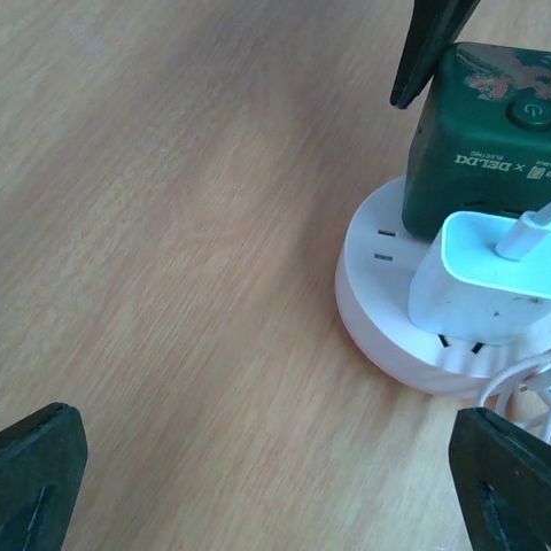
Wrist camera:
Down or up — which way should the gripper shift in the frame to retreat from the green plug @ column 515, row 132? down
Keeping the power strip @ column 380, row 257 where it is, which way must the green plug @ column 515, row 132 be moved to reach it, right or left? left
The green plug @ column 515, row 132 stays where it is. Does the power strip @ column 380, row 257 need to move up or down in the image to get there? up
